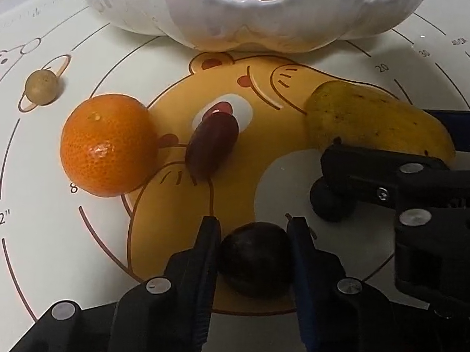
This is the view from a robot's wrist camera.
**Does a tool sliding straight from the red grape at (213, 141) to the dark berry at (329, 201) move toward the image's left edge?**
No

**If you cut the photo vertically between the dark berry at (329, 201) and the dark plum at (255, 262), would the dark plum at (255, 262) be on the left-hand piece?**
Yes

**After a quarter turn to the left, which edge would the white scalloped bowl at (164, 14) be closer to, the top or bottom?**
Bottom

